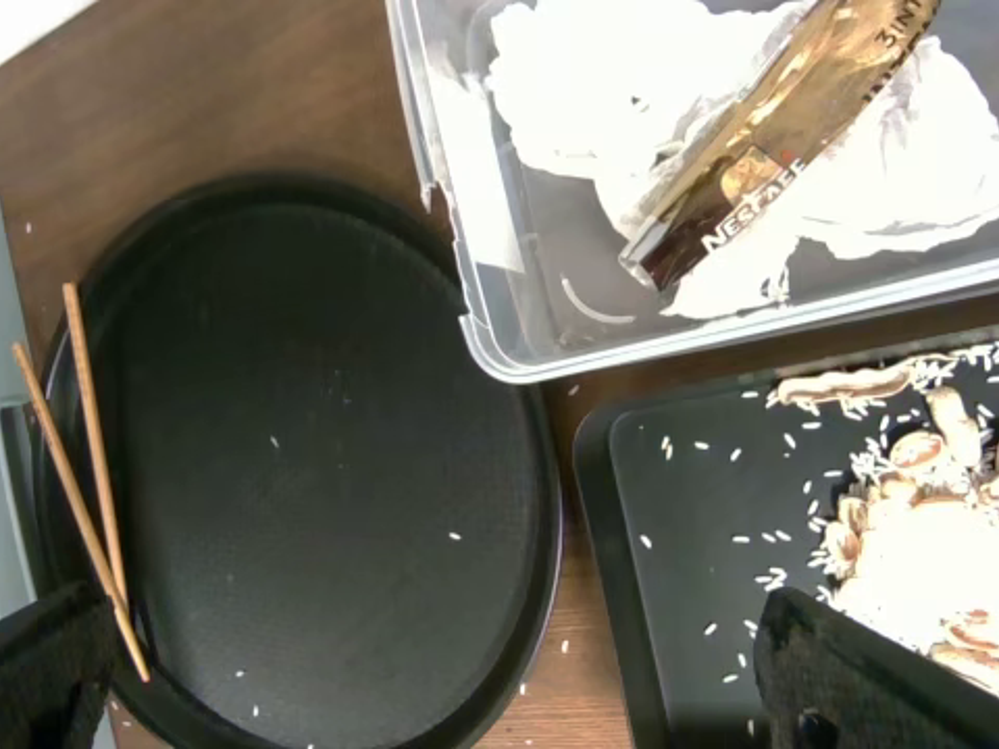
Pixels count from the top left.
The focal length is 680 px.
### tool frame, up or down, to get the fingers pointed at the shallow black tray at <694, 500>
To aim directly at the shallow black tray at <694, 500>, the end effector must shift, in its own frame, down.

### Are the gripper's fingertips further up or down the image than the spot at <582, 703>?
The gripper's fingertips are further up in the image.

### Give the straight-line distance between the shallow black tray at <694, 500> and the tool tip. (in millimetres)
The fingertips are 248 mm from the shallow black tray at <694, 500>.

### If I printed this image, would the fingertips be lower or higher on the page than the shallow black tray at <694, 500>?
In the image, the fingertips appear lower than the shallow black tray at <694, 500>.

